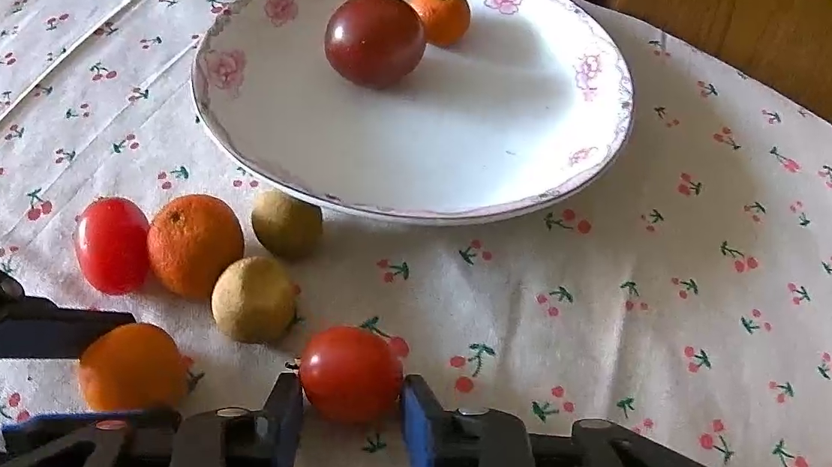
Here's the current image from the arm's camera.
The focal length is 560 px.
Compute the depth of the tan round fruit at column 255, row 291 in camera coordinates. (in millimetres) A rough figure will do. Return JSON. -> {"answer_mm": 167}
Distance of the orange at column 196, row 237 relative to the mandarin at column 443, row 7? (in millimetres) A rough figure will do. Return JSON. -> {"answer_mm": 157}
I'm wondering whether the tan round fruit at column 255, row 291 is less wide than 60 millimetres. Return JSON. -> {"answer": true}
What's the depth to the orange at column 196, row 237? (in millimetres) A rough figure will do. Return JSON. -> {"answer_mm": 174}
